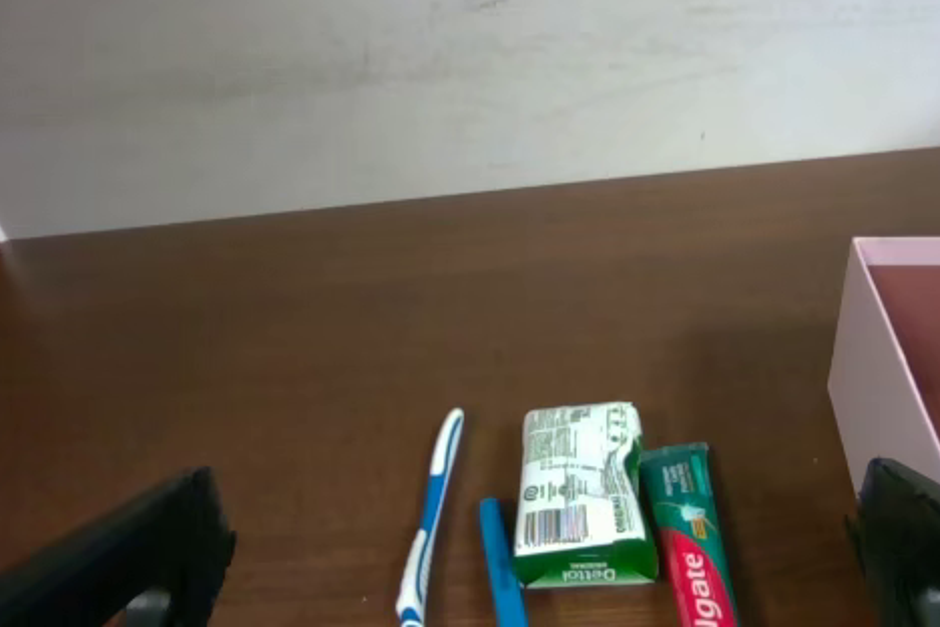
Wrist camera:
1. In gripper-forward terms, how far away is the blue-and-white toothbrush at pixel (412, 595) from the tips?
That'd be 102mm.
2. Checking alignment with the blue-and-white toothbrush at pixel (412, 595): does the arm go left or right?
Should be left.
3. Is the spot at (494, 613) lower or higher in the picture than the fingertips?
In the picture, the spot at (494, 613) appears lower than the fingertips.
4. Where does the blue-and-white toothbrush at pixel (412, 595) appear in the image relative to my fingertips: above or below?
In the image, the blue-and-white toothbrush at pixel (412, 595) is below the fingertips.
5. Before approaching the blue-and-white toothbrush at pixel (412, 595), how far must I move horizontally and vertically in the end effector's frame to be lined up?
You'd move 52mm left and 157mm down.
